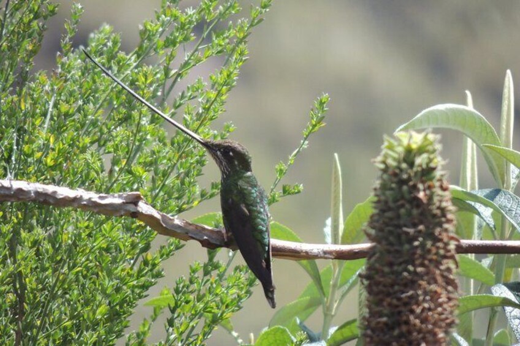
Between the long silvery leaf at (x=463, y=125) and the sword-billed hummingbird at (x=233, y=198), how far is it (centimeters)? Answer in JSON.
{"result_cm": 14.9}
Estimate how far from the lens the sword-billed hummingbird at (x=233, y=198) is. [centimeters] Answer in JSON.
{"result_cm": 66.9}
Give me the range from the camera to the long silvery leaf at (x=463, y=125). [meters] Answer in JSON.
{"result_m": 0.619}
